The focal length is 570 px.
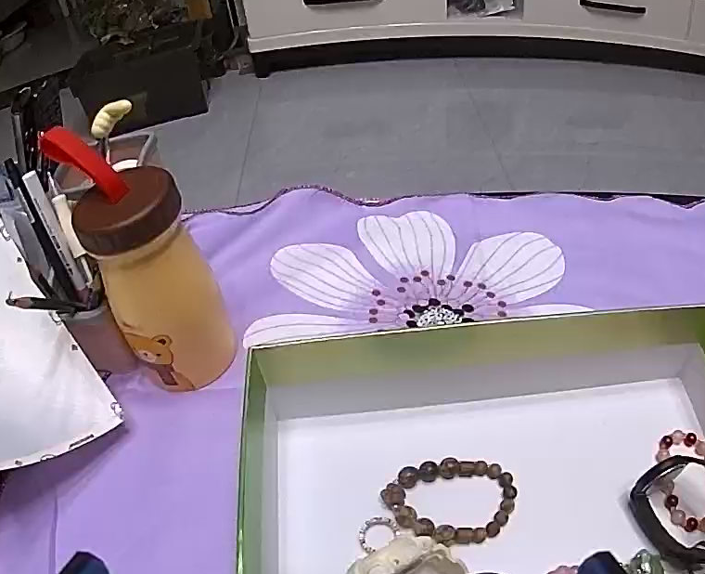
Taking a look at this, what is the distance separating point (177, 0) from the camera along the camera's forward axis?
1.643 metres

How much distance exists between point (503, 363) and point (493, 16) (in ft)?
5.370

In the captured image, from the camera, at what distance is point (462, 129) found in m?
1.427

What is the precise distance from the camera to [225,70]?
1799 millimetres

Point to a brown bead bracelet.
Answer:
[453, 502]

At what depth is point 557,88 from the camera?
1583mm

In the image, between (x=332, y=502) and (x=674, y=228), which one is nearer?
(x=332, y=502)

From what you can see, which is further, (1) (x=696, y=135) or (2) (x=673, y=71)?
(2) (x=673, y=71)

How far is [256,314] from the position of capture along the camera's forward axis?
1.339ft

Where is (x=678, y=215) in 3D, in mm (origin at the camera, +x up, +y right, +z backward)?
(78, 296, -460)

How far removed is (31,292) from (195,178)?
108.5 cm

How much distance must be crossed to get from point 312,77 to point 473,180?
717mm

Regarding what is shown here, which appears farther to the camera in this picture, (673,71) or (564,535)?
(673,71)

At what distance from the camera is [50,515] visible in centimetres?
30.3

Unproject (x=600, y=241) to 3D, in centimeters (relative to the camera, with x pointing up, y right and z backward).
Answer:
(4.4, 20.3, -43.9)

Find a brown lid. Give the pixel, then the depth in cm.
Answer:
(129, 215), 28.0 cm

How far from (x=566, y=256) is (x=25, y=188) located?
1.313 ft

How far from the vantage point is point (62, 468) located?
326 millimetres

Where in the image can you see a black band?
(694, 515)

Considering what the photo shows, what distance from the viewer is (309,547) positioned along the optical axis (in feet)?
0.924
